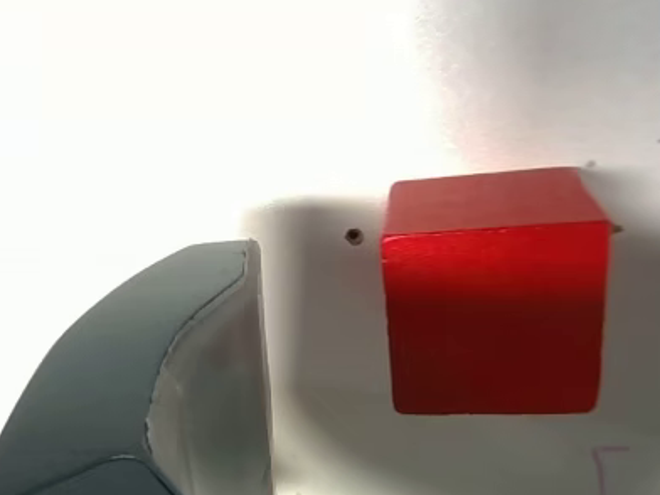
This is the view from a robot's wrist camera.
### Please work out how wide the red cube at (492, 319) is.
40 mm.

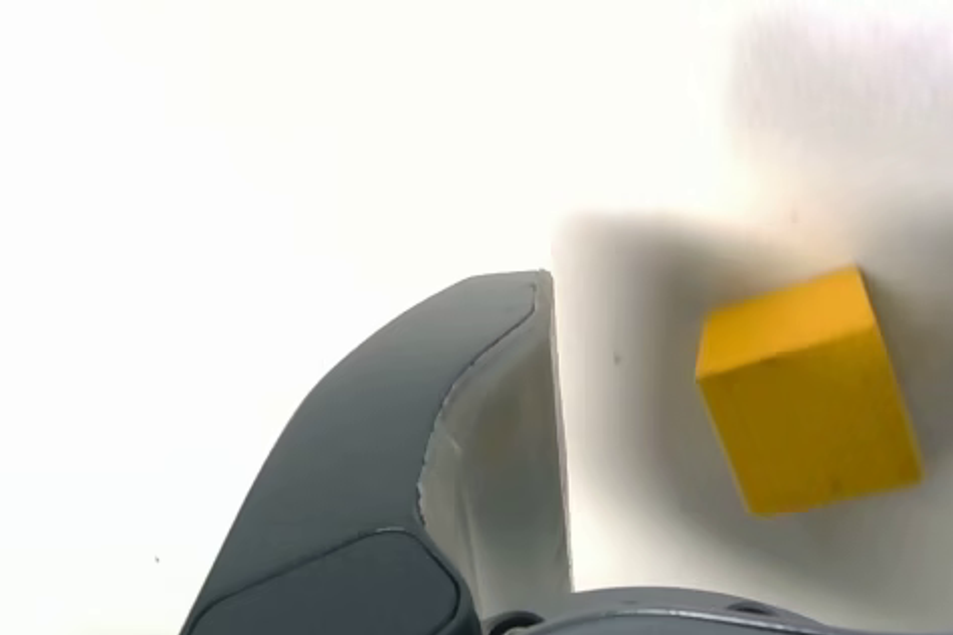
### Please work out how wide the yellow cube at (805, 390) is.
41 mm.

